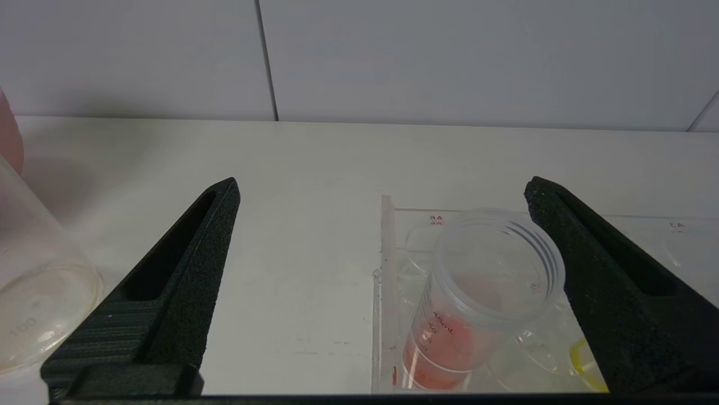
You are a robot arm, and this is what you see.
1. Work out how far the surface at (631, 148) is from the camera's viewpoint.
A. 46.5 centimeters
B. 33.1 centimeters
B.
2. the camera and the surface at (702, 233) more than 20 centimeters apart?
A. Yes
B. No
A.
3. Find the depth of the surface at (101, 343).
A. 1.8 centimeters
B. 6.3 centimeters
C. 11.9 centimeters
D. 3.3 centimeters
B.
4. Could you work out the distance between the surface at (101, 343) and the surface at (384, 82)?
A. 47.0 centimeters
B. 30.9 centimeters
B.
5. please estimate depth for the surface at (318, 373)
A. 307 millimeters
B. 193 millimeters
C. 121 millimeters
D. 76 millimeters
B.
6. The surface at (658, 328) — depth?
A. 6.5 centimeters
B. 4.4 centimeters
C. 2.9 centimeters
A.
